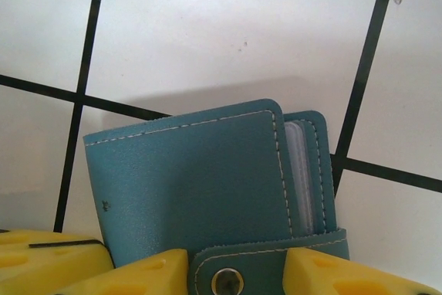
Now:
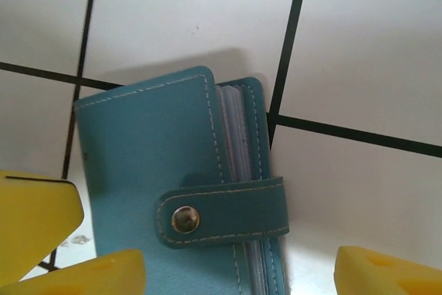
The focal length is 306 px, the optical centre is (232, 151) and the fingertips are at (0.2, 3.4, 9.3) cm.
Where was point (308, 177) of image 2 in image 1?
[379, 232]
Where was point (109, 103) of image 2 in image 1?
[138, 139]
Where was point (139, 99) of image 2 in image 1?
[180, 136]
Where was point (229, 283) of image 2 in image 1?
out of view
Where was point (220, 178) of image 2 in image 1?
[287, 232]
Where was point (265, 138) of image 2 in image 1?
[330, 185]
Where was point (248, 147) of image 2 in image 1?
[311, 196]
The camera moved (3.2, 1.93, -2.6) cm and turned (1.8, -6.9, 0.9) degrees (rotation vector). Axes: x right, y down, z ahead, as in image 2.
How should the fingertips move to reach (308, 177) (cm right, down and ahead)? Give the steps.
In image 1: (379, 232)
Lens distortion: small
Without the rotation = (379, 232) rotated by (-1.8, 6.9, -0.9) degrees = (431, 246)
Parallax in x = 431 - 308 = 123 px
Pixels from centre = 431 - 232 = 199 px
Depth = (focal length × move right - pixels from centre × move ahead) / parallax = (306 × 3.2 - 199 × (-2.6)) / 123 = (979.2 - (-517.4)) / 123 = 1496.6 / 123 = 12.2 cm
Right of the camera = (x - centre x) × depth / focal length = (308 - 232) × 12.2 / 306 = 3.0 cm
Down from the camera = (y - centre y) × depth / focal length = (177 - 151) × 12.2 / 306 = 1.0 cm
From the fingertips = (right, down, depth) - fingertips = (3.0, 1.0, 12.2) - (0.2, 3.4, 9.3) = (2.8, -2.4, 2.9) cm
Between the fingers? no
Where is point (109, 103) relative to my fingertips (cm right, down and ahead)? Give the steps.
In image 1: (138, 139)
Lens distortion: small
Without the rotation = (138, 139) rotated by (-1.8, 6.9, -0.9) degrees = (177, 150)
Parallax in x = 177 - 109 = 68 px
Pixels from centre = 177 - 232 = -55 px
Depth = (focal length × move right - pixels from centre × move ahead) / parallax = (306 × 3.2 - (-55) × (-2.6)) / 68 = (979.2 - 143) / 68 = 836.2 / 68 = 12.3 cm
Right of the camera = (x - centre x) × depth / focal length = (109 - 232) × 12.3 / 306 = -4.9 cm
Down from the camera = (y - centre y) × depth / focal length = (103 - 151) × 12.3 / 306 = -1.9 cm
From the fingertips = (right, down, depth) - fingertips = (-4.9, -1.9, 12.3) - (0.2, 3.4, 9.3) = (-5.1, -5.3, 3.0) cm
Between the fingers? no
